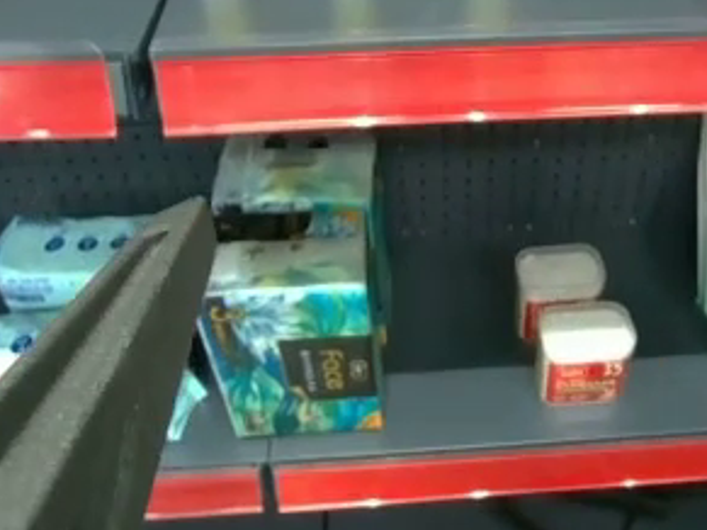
farther from camera (point (239, 519) vs the green box at (295, 309)): point (239, 519)
nearest to cam (point (591, 519)|point (326, 1)): point (326, 1)
the green box at (295, 309) to point (326, 1) straight line: 0.24 m
